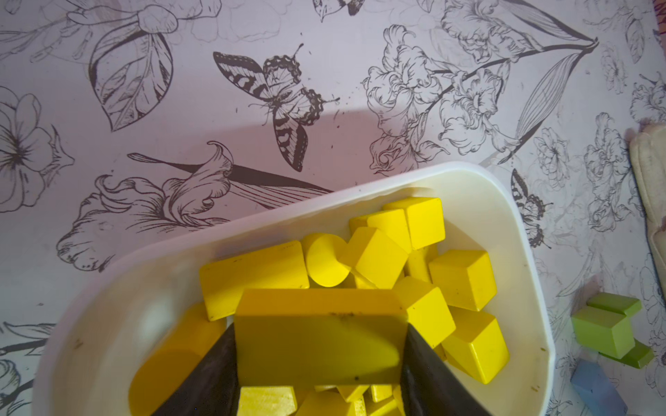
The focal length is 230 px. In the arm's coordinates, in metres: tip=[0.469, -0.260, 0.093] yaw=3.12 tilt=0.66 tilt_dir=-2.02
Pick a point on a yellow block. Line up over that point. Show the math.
Yellow block: pixel (316, 346)
Spot straight below the gripper: (322, 336)
Error right in the image: about -0.006 m
Error up in the image: about 0.004 m
Image right, in the arm's axes = (cos(yaw), sin(yaw)) = (cos(3.12), sin(3.12)) = (-1.000, 0.022)
Image up, in the arm's axes = (-sin(yaw), cos(yaw)) = (-0.022, -1.000)
Move = error right * image right + error up * image up = -0.006 * (-1.000, 0.022) + 0.004 * (-0.022, -1.000) = (0.006, -0.004) m
Target = tip + move = (0.469, -0.260) + (0.006, -0.004) = (0.475, -0.264) m
Distance to move = sqrt(0.006^2 + (-0.004)^2) = 0.007 m
Lined up before moving (within 0.02 m)? 0.007 < 0.02, so yes
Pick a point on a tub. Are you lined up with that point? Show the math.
Tub: pixel (486, 201)
Spot straight below the gripper: (322, 336)
Error right in the image: about 0.118 m
Error up in the image: about 0.059 m
Image right, in the arm's axes = (cos(yaw), sin(yaw)) = (cos(3.12), sin(3.12)) = (-1.000, 0.022)
Image up, in the arm's axes = (-sin(yaw), cos(yaw)) = (-0.022, -1.000)
Move = error right * image right + error up * image up = 0.118 * (-1.000, 0.022) + 0.059 * (-0.022, -1.000) = (-0.119, -0.056) m
Target = tip + move = (0.469, -0.260) + (-0.119, -0.056) = (0.350, -0.316) m
Distance to move = sqrt((-0.119)^2 + (-0.056)^2) = 0.132 m
Lined up (within 0.02 m)? 0.132 >= 0.02, so no
